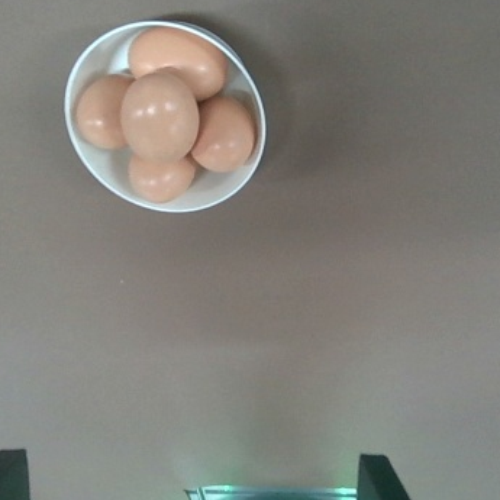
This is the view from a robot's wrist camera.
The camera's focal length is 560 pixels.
Is the orange-brown egg at <163, 48> left or right of the robot hand? -> left
Calculate the tool-frame translation, excluding approach, that aligns the gripper with the white bowl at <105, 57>. Report lengths in centimeters. Spell it out. -> left: seven centimetres, up: sixteen centimetres
Estimate how much forward motion is left before the fingertips draw level with the orange-brown egg at <163, 48>. Report lengths in centimeters. Spell it out. -> sixteen centimetres
